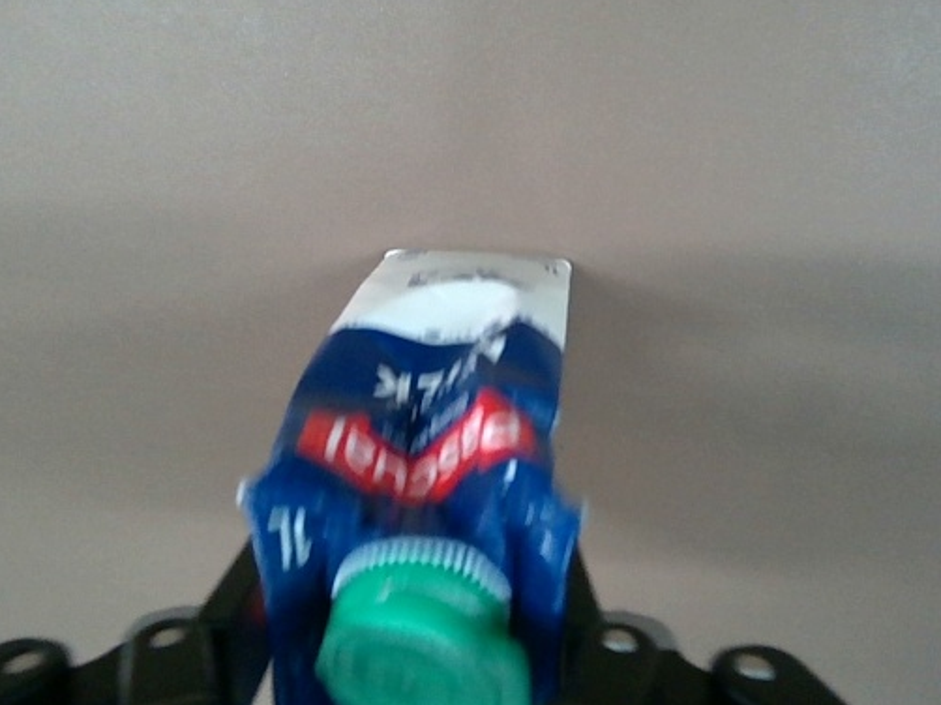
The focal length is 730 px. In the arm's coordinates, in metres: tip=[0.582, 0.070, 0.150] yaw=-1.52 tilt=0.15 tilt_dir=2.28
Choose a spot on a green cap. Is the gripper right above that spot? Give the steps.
Green cap: at (424, 655)
Going straight down, the gripper lands at: (418, 574)
Error right in the picture ≈ 0.011 m
Error up in the picture ≈ 0.020 m, after correcting for the viewing angle (in raw pixels, the point is below the landing spot)
Picture right, in the arm's axes = (cos(yaw), sin(yaw)) = (cos(-1.52), sin(-1.52)) = (0.051, -0.999)
Picture up, in the arm's axes = (-sin(yaw), cos(yaw)) = (0.999, 0.051)
Move = error right × picture right + error up × picture up = 0.011 × (0.051, -0.999) + 0.020 × (0.999, 0.051) = (0.021, -0.010) m
Target = tip + move = (0.582, 0.070) + (0.021, -0.010) = (0.603, 0.060) m
Distance to move = √(0.021² + (-0.010)²) = 0.023 m
Lined up (within 0.02 m)? 0.023 ≥ 0.02, so no
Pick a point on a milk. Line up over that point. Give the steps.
Milk: at (424, 456)
Going straight down, the gripper lands at: (418, 574)
Error right in the picture ≈ 0.007 m
Error up in the picture ≈ 0.042 m
Picture right, in the arm's axes = (cos(yaw), sin(yaw)) = (cos(-1.52), sin(-1.52)) = (0.051, -0.999)
Picture up, in the arm's axes = (-sin(yaw), cos(yaw)) = (0.999, 0.051)
Move = error right × picture right + error up × picture up = 0.007 × (0.051, -0.999) + 0.042 × (0.999, 0.051) = (0.042, -0.005) m
Target = tip + move = (0.582, 0.070) + (0.042, -0.005) = (0.624, 0.065) m
Distance to move = √(0.042² + (-0.005)²) = 0.042 m
Already lined up (within 0.02 m)? 0.042 ≥ 0.02, so no
